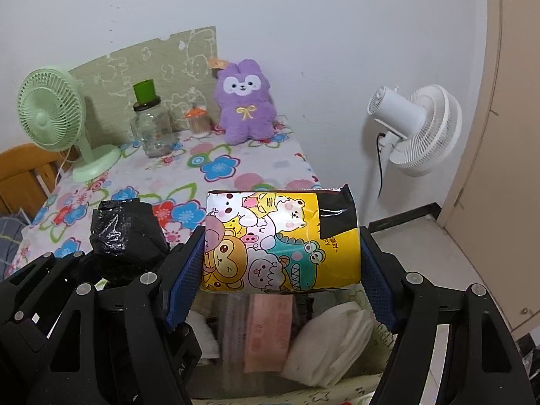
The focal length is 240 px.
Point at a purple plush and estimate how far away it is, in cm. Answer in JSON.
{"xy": [241, 92], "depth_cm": 53.3}
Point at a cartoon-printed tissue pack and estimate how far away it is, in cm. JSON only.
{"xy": [267, 241], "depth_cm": 9.9}
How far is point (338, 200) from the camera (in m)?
0.109
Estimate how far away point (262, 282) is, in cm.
9.1
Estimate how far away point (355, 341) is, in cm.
12.8
